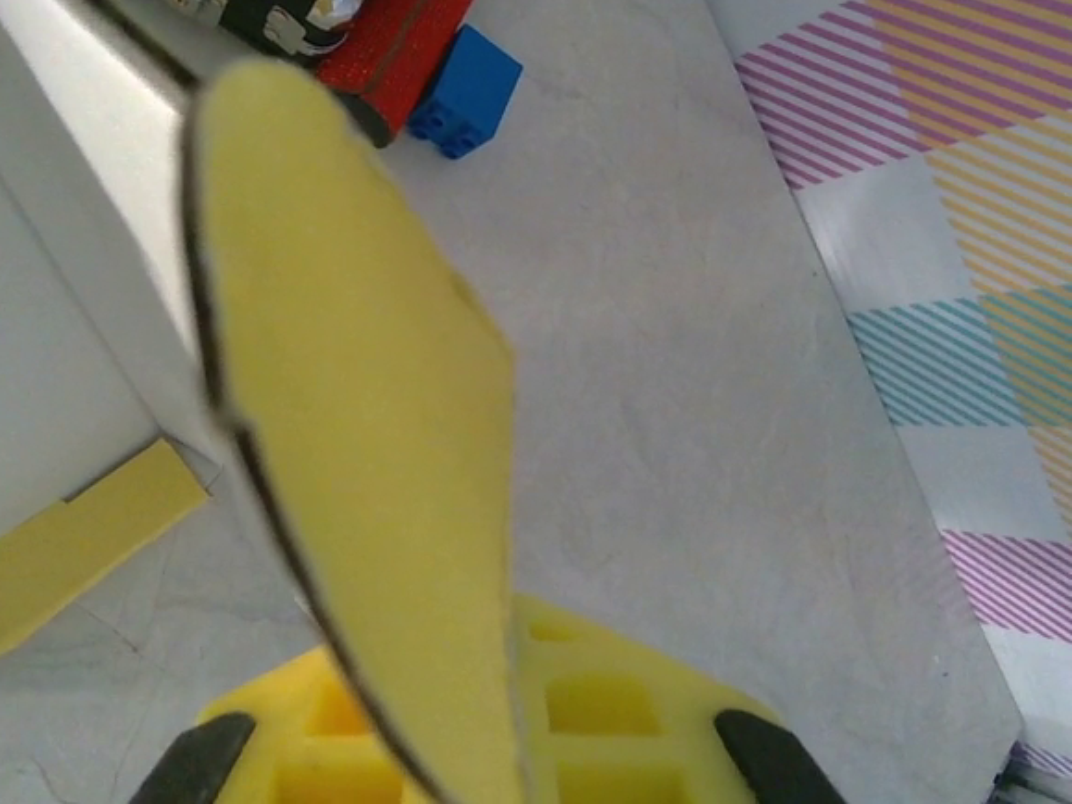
Planning a pinch grasp on the blue block located at x=456, y=117: how wide is it?
1.2 inches.
Measure longest side of the blue block located at x=456, y=117.
1.9 inches.
What's the camera depth reading for the blue block located at x=456, y=117?
11.9 inches.
